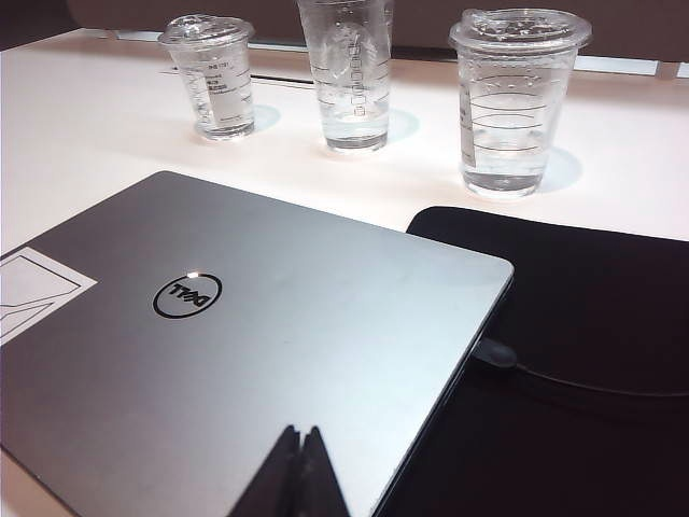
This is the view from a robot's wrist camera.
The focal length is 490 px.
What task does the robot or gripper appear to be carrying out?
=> Possibly approaching or handling a closed laptop.
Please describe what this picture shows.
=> The picture shows a closed grey Dell laptop on a pale table, partly beside a black flat item with a cable, with three clear plastic cups behind it and the dark tips of a gripper at the bottom edge.
Between the spot at (374,30) and the spot at (671,402), which is nearer the lens?
=> The spot at (671,402)
What's the camera's distance to the coffee cup seen at (216,75) in inches? Roughly is fine.
=> About 19 inches
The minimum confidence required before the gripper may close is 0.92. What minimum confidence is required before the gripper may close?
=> The minimum confidence required is 0.92.
